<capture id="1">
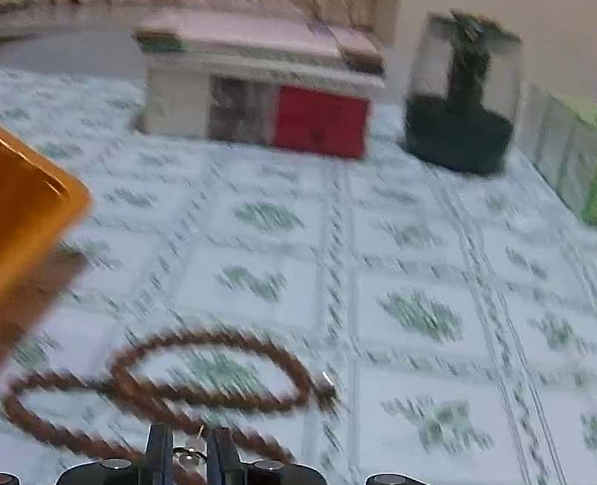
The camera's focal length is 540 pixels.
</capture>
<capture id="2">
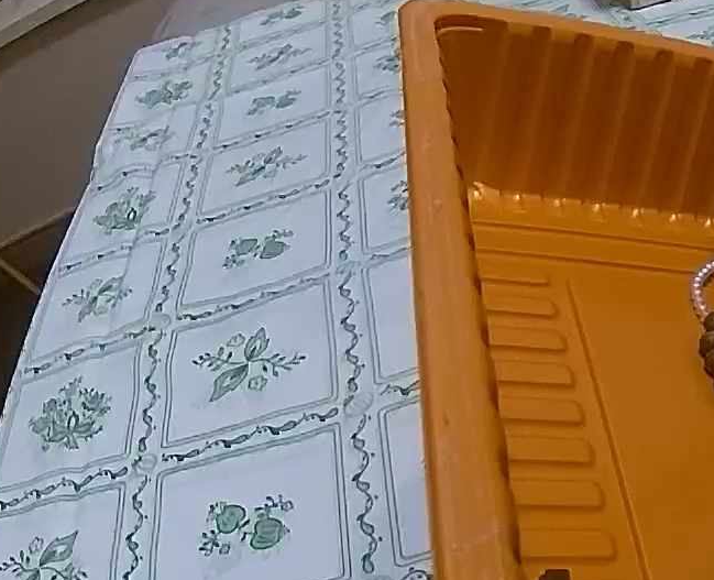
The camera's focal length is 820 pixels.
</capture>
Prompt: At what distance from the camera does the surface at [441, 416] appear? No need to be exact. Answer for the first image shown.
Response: That's 24 centimeters.

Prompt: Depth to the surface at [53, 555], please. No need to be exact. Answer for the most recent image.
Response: 33 centimeters.

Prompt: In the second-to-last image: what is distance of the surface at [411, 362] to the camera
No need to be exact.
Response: The surface at [411, 362] sits about 28 centimeters away.

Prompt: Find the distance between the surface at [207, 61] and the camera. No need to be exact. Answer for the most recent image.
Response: The surface at [207, 61] sits about 67 centimeters away.

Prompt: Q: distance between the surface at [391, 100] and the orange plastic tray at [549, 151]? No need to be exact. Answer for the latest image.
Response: Just about 25 centimeters.

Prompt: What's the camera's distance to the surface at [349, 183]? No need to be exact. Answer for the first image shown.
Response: Around 47 centimeters.

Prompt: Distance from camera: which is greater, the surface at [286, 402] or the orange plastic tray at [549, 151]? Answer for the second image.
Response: The surface at [286, 402] is further.

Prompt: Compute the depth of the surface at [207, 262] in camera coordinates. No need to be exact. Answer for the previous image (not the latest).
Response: It's roughly 33 centimeters from the lens.

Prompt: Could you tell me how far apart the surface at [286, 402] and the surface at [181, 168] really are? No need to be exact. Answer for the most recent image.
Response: Best guess: 25 centimeters.

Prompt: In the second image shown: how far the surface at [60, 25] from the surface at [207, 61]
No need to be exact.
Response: Roughly 91 centimeters in a straight line.

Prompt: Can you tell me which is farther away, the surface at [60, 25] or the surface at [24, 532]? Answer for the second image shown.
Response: the surface at [60, 25]

